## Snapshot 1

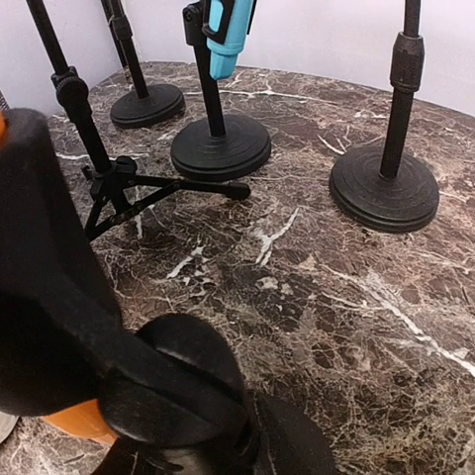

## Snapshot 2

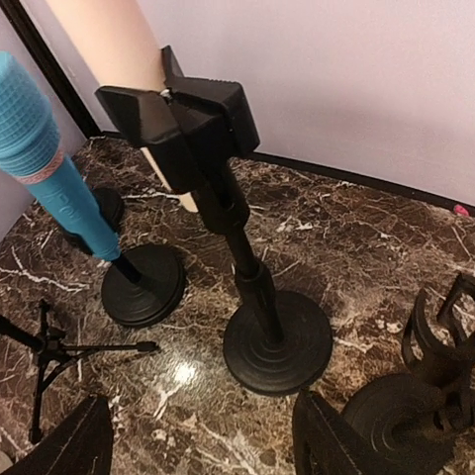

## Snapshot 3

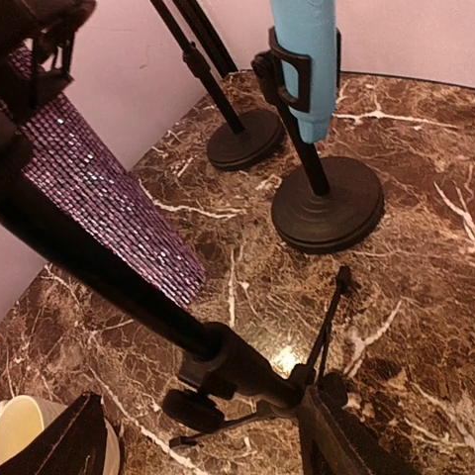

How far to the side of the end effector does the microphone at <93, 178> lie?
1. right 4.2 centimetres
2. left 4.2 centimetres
2.
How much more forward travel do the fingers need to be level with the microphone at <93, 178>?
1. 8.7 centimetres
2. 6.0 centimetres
2.
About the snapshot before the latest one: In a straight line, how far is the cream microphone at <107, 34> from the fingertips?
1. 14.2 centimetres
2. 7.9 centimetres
1.
